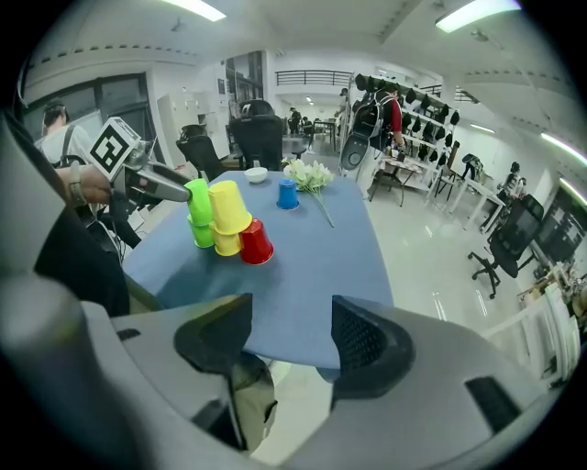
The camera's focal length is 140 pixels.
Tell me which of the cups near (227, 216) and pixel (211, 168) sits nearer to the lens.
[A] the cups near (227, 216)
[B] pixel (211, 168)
[A] the cups near (227, 216)
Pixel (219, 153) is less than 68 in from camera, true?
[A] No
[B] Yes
[A] No
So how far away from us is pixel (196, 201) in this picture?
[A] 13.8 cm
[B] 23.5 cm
[B] 23.5 cm
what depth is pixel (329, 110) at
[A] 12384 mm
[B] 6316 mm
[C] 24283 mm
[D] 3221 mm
[D] 3221 mm
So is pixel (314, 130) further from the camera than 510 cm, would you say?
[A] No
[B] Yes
[A] No
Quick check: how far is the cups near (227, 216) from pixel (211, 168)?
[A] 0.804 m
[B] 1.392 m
[B] 1.392 m
